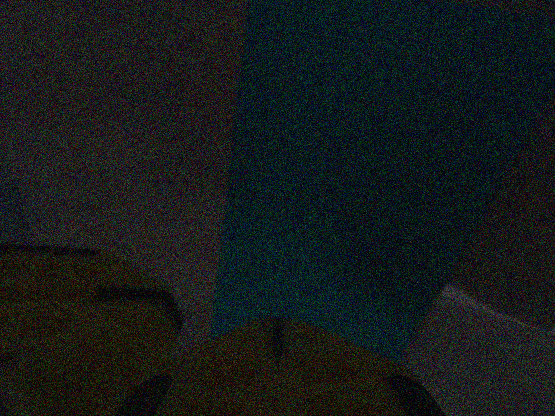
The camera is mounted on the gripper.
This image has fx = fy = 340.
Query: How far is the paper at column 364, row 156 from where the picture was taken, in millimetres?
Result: Approximately 105 mm.
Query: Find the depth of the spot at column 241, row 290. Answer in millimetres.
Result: Approximately 172 mm.
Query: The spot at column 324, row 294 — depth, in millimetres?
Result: Approximately 133 mm.
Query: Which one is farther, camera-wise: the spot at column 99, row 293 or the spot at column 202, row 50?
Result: The spot at column 202, row 50.
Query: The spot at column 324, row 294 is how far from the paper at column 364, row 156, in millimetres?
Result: Approximately 57 mm.
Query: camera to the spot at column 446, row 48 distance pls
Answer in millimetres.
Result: Approximately 82 mm.
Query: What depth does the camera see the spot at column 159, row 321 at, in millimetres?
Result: Approximately 94 mm.
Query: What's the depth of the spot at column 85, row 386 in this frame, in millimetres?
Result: Approximately 79 mm.
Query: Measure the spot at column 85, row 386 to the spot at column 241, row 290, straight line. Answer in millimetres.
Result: Approximately 98 mm.
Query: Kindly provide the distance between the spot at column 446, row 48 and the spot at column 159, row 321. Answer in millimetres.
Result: Approximately 102 mm.
